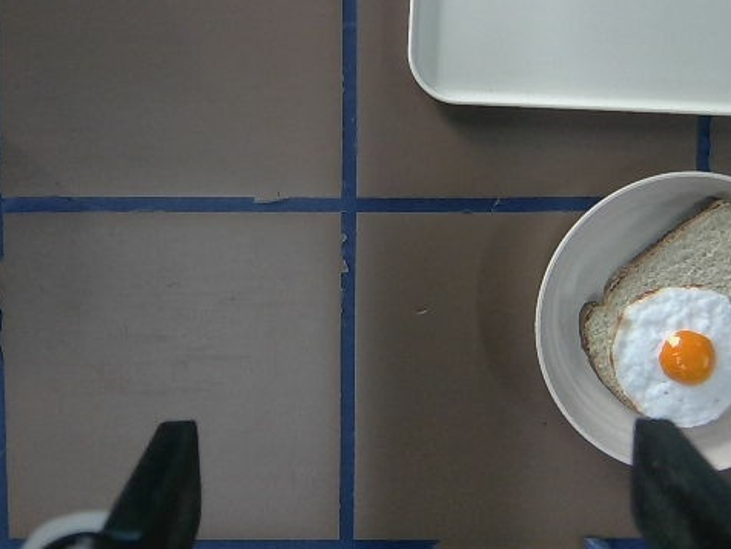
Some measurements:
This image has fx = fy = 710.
Prompt: how much to nudge the hand left or right for the bread
Report lengths in metres. A rough figure will do.
Response: From here, 0.22 meters right.

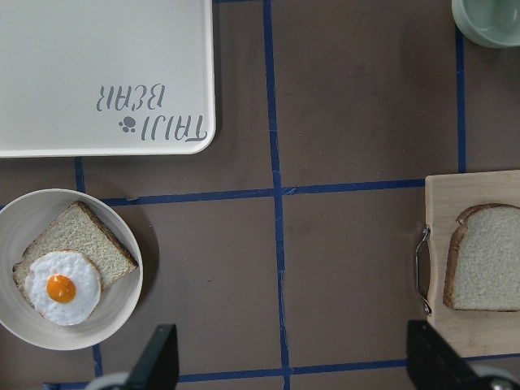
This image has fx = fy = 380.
Prompt: how much to nudge the hand left or right for the bread at [483, 267]
Report lengths in metres. A rough figure will do.
Response: From here, 0.26 meters right.

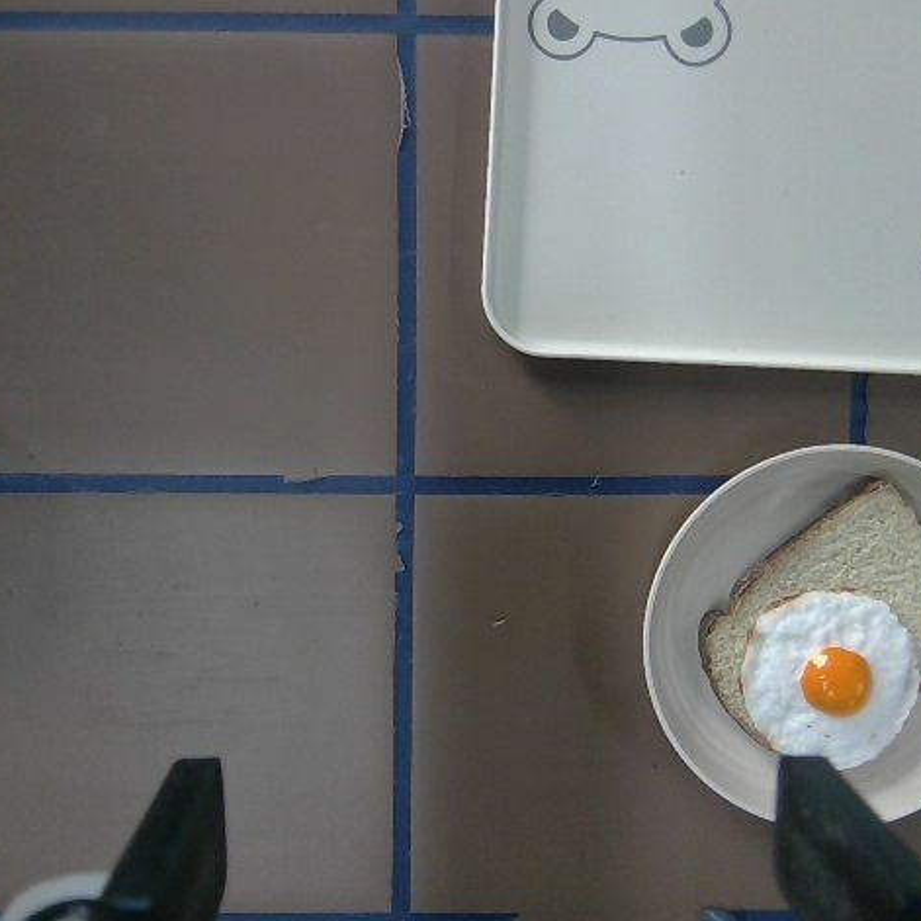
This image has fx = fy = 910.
Prompt: how much to nudge the hand left or right for the bread
Report lengths in metres. A rough figure will do.
Response: From here, 0.21 meters right.

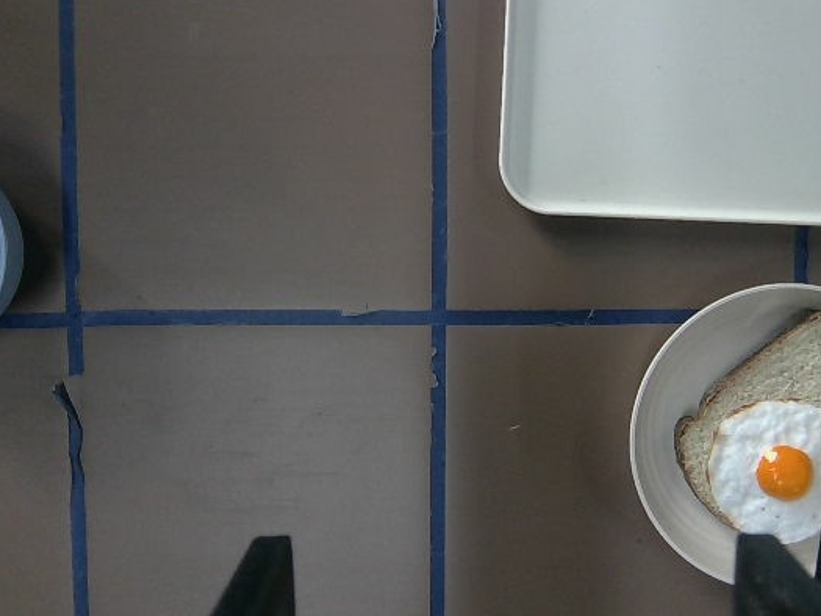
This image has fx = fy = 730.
Prompt: how much to nudge the hand left or right for the bread at [810, 365]
Report lengths in metres. A rough figure will do.
Response: From here, 0.21 meters right.

